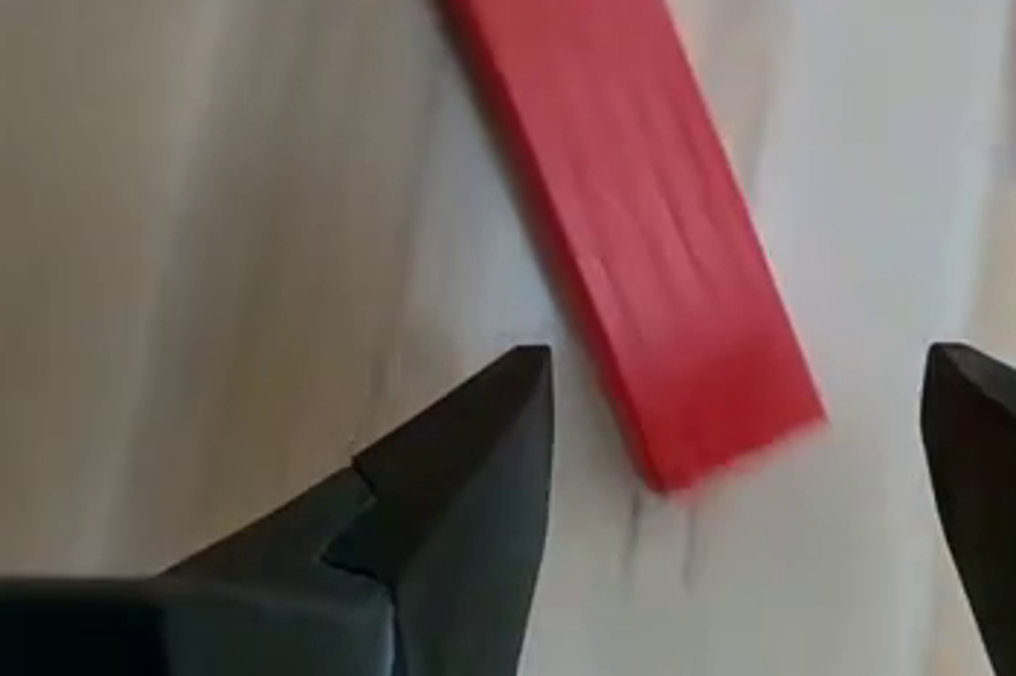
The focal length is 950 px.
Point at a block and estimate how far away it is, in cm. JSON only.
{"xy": [625, 178], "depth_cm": 14.1}
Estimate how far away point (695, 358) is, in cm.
14.2
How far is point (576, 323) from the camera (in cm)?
15.1
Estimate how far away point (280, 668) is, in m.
0.046
